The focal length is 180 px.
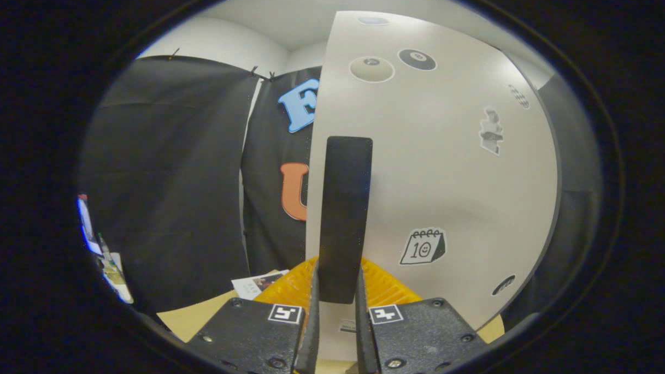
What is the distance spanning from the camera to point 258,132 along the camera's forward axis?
103.0cm

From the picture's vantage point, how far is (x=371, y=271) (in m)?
0.118

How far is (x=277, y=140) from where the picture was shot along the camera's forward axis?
0.987 meters

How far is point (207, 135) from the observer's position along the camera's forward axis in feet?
2.643

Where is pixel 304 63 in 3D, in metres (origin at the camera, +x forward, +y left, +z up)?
(1.303, 0.291, 1.422)

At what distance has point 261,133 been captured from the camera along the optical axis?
3.359 ft

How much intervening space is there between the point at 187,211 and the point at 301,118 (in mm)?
907

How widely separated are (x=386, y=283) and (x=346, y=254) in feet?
0.125

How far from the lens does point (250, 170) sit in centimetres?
103.5

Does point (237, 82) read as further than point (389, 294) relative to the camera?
Yes

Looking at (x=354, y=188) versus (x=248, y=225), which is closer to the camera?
(x=354, y=188)

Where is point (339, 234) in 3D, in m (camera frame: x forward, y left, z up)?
(0.120, -0.005, -0.038)

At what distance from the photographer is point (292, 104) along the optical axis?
0.966 meters

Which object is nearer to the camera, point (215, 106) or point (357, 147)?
point (357, 147)

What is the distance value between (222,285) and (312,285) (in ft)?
4.078

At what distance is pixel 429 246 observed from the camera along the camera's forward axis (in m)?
0.143

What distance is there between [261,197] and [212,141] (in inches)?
20.11

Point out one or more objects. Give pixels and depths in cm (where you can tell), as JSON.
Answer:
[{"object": "tall black handle", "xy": [344, 215], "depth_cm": 12.0}, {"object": "paper sheet", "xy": [254, 284]}, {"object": "tan floor", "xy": [186, 319]}, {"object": "white shoe cabinet door", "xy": [445, 172]}]
